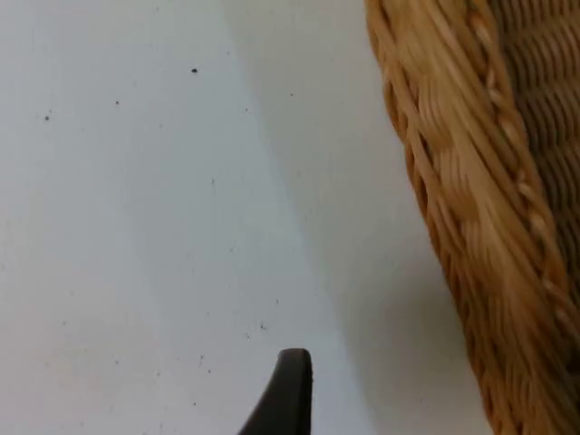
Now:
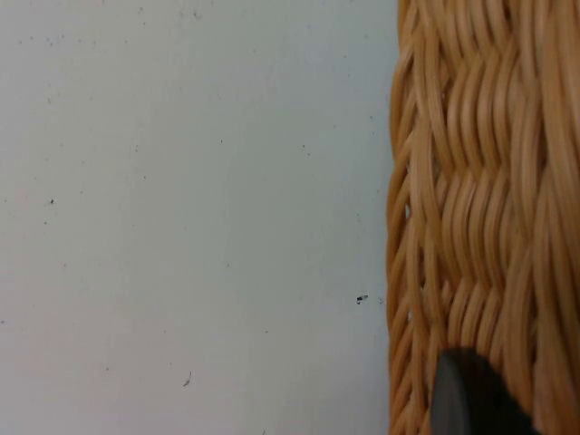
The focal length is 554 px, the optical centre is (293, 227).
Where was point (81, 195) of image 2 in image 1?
out of view
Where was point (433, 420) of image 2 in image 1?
on the gripper
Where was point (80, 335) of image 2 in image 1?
out of view
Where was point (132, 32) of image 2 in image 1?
[210, 375]
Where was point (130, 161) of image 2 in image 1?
out of view
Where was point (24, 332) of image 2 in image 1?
out of view
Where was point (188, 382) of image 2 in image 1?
out of view
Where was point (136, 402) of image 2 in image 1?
out of view
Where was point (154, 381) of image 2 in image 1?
out of view
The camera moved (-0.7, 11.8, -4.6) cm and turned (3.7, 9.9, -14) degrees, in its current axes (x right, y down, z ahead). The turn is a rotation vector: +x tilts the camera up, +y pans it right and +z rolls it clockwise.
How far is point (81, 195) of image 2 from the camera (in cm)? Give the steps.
In image 1: out of view, so can't triangulate
Estimated depth: about 19.9 cm
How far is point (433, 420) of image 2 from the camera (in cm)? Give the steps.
In image 1: it moves with the camera, so can't triangulate
Estimated depth: about 12.0 cm
